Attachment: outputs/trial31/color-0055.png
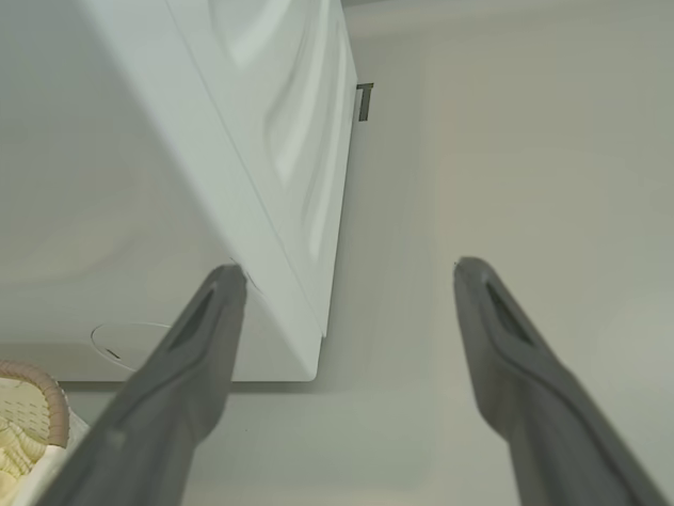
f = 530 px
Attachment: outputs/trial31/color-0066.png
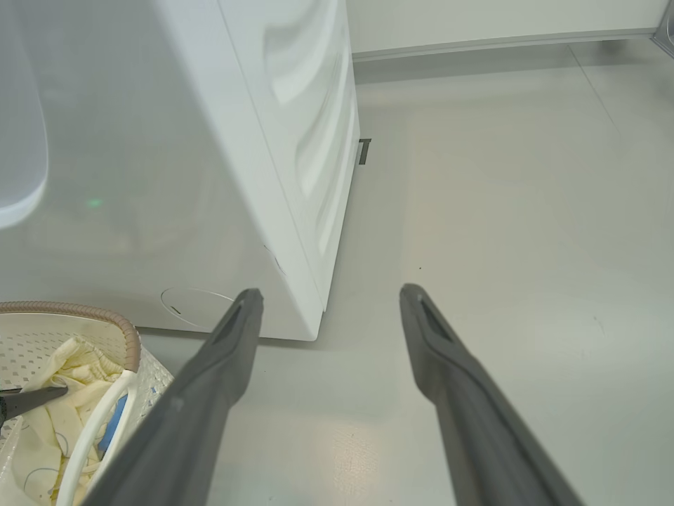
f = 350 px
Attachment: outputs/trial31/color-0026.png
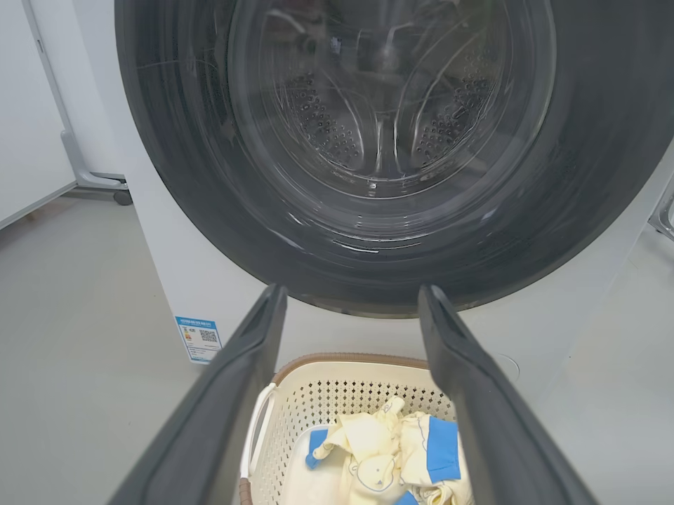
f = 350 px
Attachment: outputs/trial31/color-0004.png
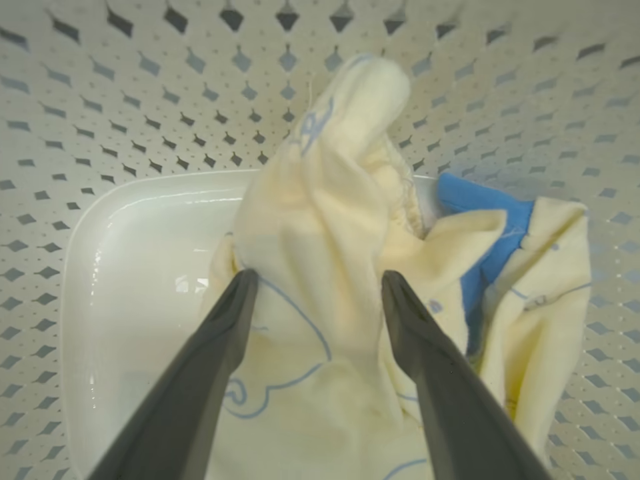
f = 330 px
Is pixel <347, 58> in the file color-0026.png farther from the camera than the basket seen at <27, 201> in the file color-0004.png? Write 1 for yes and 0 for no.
1

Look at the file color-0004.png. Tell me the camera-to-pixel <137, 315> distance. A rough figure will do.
6 inches

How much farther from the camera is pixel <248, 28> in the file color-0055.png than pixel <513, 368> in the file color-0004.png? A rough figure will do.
8 inches

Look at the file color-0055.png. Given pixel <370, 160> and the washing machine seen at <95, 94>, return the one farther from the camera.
pixel <370, 160>

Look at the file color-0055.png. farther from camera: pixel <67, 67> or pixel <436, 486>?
pixel <436, 486>

